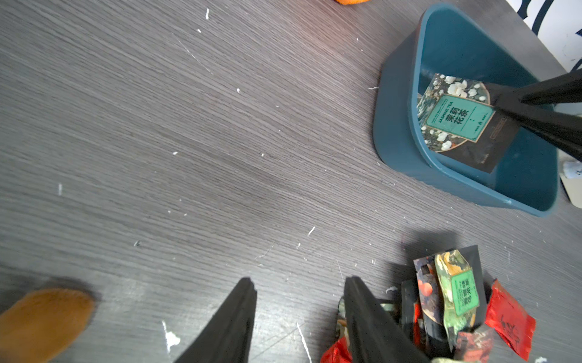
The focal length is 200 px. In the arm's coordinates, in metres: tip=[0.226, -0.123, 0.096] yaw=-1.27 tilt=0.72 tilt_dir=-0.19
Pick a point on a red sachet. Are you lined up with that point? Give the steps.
Red sachet: pixel (508, 318)
Spot straight below the gripper: (256, 255)
Offset right in the image: about 0.329 m
Offset up in the image: about -0.099 m
Image right, in the arm's axes = (cos(yaw), sin(yaw)) = (cos(-1.27), sin(-1.27)) = (0.296, -0.955)
Image up, in the arm's axes = (-sin(yaw), cos(yaw)) = (0.955, 0.296)
Move = offset right * image right + offset up * image up = 0.329 * (0.296, -0.955) + (-0.099) * (0.955, 0.296) = (0.003, -0.343) m
New position = tip + move = (0.226, -0.123) + (0.003, -0.343) = (0.229, -0.466) m
Distance to move = sqrt(0.003^2 + (-0.343)^2) = 0.343 m
Lined up (within 0.02 m)? 0.343 >= 0.02, so no
